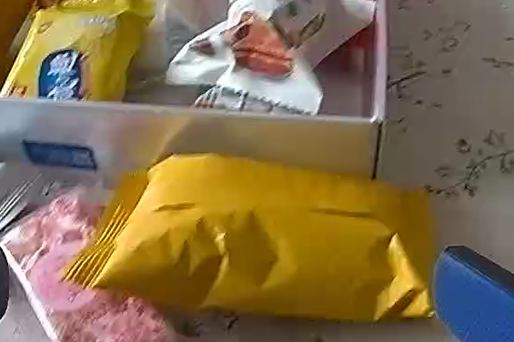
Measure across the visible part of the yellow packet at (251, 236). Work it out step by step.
Real size ≈ 5.2 cm
Edge pixels: (247, 315), (256, 160)
Apparent size = √((256 − 247)² + (315 − 160)²) = 155 px
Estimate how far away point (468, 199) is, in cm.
26.1
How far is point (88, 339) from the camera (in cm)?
19.6
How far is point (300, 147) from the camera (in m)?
0.24
